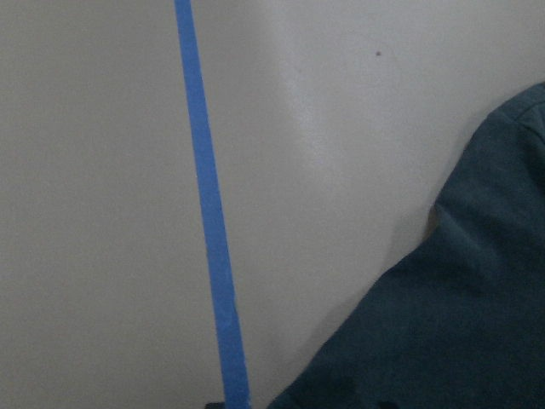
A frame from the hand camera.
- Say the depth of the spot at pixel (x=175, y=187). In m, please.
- about 0.191 m
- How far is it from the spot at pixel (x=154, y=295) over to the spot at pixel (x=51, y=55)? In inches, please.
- about 5.8 in
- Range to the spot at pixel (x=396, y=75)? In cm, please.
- about 25.1 cm
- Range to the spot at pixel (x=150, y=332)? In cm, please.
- about 16.0 cm
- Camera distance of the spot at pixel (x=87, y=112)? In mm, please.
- about 202 mm
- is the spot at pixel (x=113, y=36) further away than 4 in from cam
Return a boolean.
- true
